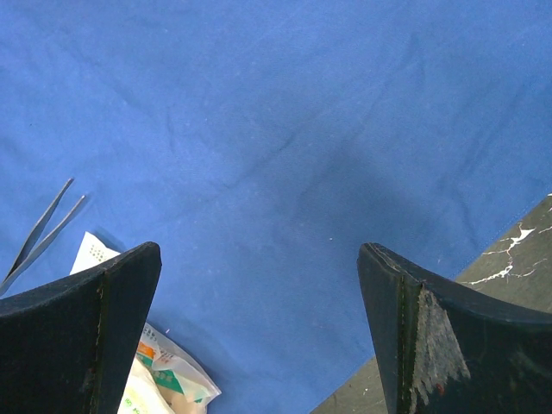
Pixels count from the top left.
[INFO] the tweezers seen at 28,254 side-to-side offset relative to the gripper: 208 millimetres to the left
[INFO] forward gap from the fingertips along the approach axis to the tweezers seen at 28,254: 79 millimetres
